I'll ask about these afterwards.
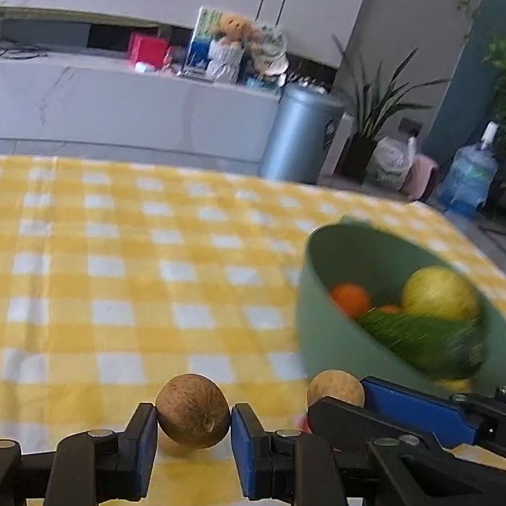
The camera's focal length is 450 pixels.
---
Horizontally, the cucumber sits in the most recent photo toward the right.
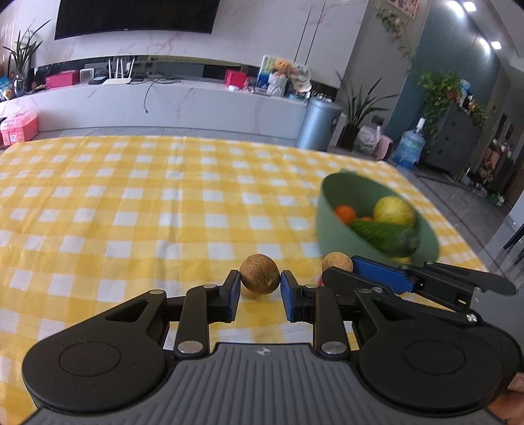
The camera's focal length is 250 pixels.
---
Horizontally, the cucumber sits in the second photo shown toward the right.
